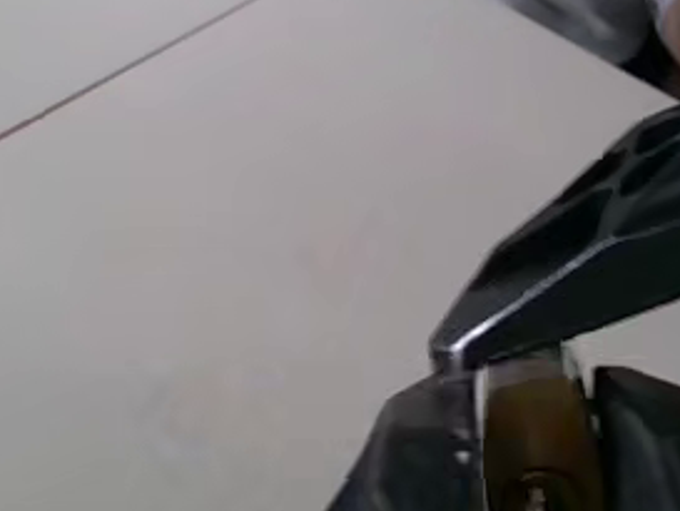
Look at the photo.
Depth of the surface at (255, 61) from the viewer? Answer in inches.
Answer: 17.0 inches.
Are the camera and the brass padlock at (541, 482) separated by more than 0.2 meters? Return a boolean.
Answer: False
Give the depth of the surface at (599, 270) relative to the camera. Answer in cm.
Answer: 9.5 centimeters.
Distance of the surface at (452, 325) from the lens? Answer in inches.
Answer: 3.9 inches.
